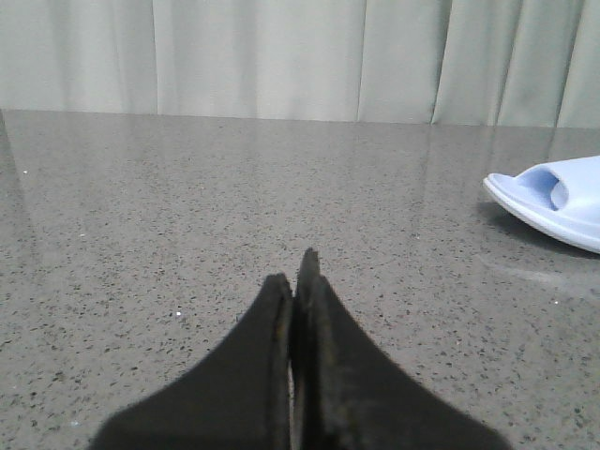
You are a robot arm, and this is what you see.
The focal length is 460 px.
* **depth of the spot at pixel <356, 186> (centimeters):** 46.3
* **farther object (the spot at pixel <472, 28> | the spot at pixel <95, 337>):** spot at pixel <472, 28>
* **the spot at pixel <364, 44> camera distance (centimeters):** 68.7
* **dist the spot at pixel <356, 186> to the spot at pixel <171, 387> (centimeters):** 40.5
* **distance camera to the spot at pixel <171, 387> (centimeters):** 6.7
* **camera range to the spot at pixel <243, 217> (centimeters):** 38.4
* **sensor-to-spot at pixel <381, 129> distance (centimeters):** 68.9
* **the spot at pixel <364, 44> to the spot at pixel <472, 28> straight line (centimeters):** 15.5
